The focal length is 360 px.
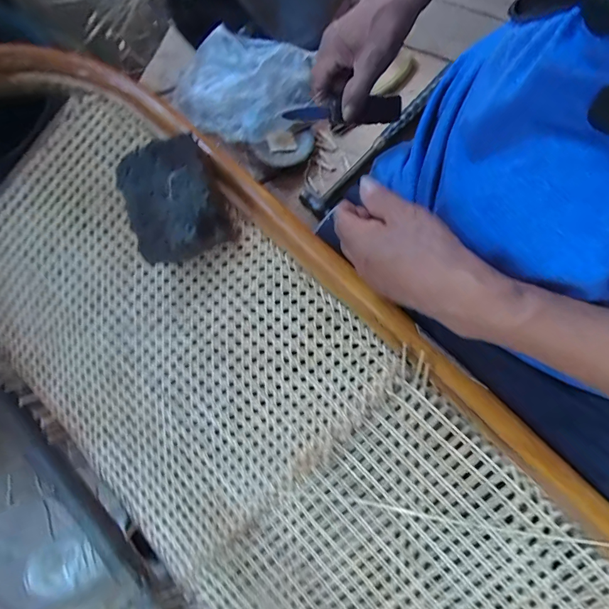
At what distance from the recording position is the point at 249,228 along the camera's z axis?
412 millimetres

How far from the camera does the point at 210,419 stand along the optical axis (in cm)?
41.5

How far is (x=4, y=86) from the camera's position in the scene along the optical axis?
1.417ft

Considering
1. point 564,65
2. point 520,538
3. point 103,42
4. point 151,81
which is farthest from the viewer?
point 103,42

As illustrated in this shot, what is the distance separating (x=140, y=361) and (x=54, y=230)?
0.646 feet

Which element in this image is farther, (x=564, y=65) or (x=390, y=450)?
(x=390, y=450)

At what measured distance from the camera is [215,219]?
38.5 cm

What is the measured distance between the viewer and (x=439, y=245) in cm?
23.9

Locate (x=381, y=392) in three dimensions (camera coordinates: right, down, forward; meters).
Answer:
(0.079, 0.090, 0.370)

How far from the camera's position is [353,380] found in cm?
37.9

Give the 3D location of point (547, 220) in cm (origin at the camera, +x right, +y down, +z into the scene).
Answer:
(15.6, -5.4, 23.2)

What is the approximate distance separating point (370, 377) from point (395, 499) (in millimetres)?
124

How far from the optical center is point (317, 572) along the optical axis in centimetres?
38.4

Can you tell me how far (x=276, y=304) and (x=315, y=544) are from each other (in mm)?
259

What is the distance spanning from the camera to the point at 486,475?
1.144 feet

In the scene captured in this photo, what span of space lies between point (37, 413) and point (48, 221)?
9.41 inches

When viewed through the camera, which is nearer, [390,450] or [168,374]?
[390,450]

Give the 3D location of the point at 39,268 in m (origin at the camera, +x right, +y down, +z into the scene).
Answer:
(-0.335, -0.046, 0.459)

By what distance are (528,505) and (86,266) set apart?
0.543 metres

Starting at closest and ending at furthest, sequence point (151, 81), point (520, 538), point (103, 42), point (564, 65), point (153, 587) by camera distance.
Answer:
1. point (564, 65)
2. point (520, 538)
3. point (153, 587)
4. point (151, 81)
5. point (103, 42)

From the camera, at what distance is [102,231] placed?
0.445 metres

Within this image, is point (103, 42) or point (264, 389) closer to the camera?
point (264, 389)

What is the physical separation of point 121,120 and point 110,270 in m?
0.184
